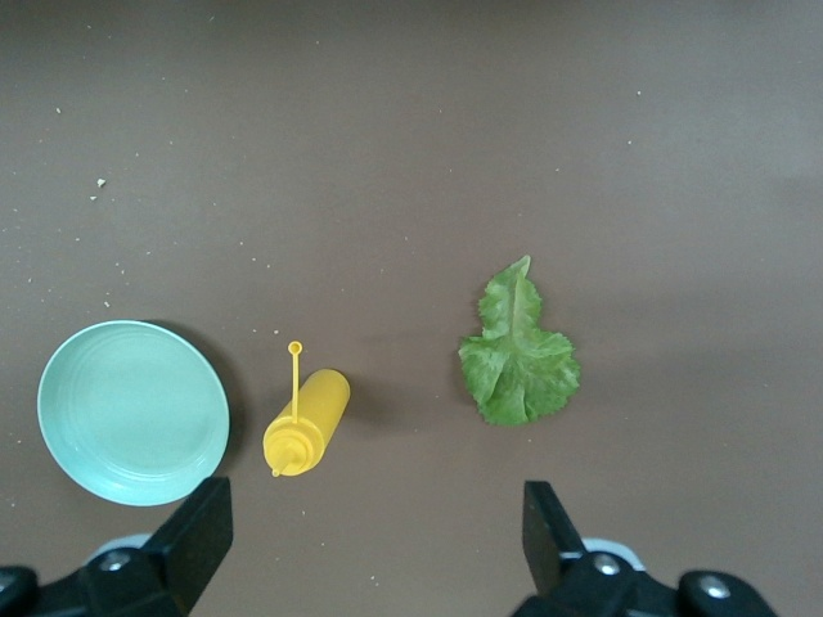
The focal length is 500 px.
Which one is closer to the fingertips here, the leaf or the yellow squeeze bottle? the yellow squeeze bottle
